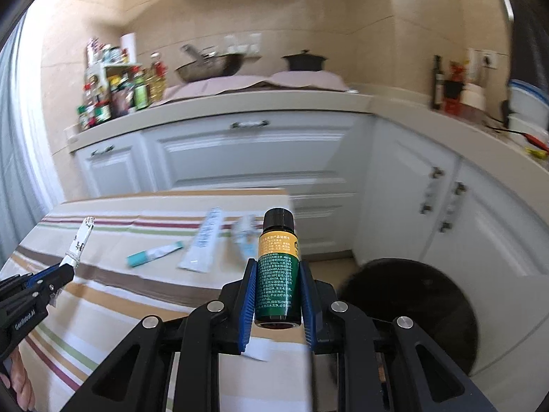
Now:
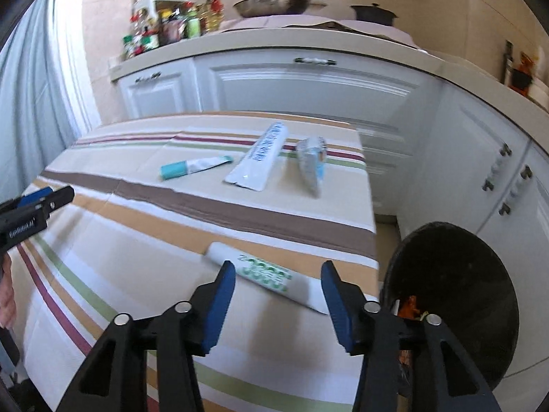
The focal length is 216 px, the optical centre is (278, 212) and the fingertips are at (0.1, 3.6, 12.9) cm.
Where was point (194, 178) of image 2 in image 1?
[155, 264]
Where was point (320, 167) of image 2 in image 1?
[250, 247]
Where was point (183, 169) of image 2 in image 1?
[145, 258]
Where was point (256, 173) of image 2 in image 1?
[202, 258]
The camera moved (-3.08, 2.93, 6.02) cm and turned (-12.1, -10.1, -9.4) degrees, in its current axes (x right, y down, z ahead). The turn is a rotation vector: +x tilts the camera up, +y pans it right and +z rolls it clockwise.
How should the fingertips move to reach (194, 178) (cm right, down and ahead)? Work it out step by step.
Match in image 1: (155, 264)
Lens distortion: too large to triangulate
Estimated depth ≈ 23.3 cm
Right of the camera ≈ -9.7 cm
Down from the camera ≈ -3.9 cm
Offset = (right, down, depth) - fingertips = (-9.7, -3.9, 23.3) - (0.1, 3.6, 12.9) = (-9.8, -7.5, 10.4) cm
If I closed now, would that point be between the fingertips? no
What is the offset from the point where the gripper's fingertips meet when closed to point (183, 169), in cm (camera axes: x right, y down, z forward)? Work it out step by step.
Match in image 1: (145, 258)
Lens distortion: too large to triangulate
Estimated depth ≈ 23.1 cm
Right of the camera ≈ -11.1 cm
Down from the camera ≈ -5.0 cm
Offset = (right, down, depth) - fingertips = (-11.1, -5.0, 23.1) - (0.1, 3.6, 12.9) = (-11.2, -8.6, 10.2) cm
If I closed now, would that point be between the fingertips? no
